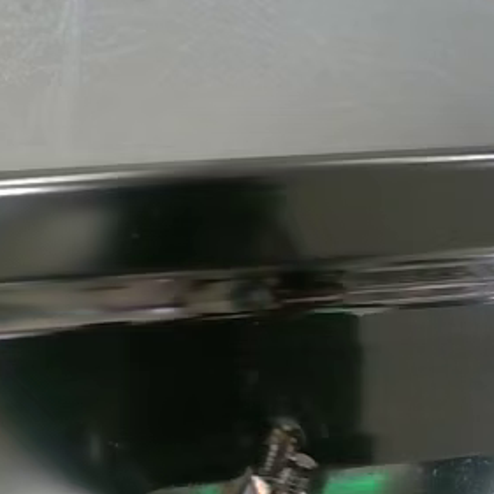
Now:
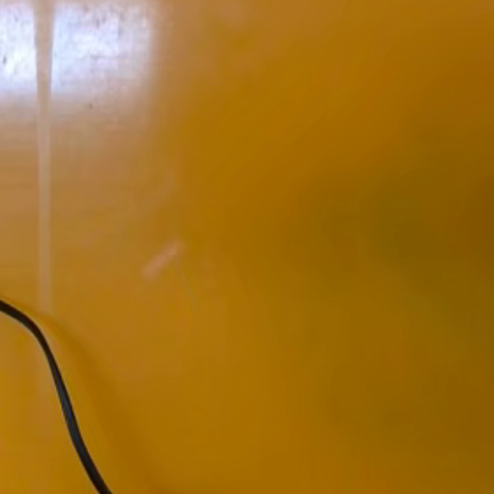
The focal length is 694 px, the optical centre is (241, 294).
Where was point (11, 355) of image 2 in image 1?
out of view
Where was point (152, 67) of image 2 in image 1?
out of view
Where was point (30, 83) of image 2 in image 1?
out of view
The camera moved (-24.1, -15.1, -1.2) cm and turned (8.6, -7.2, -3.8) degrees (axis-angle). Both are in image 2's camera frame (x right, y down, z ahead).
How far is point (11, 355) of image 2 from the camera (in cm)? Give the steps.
In image 1: out of view, so can't triangulate
Depth ≈ 10.0 cm
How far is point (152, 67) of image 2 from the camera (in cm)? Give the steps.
In image 1: out of view, so can't triangulate
Depth ≈ 9.2 cm
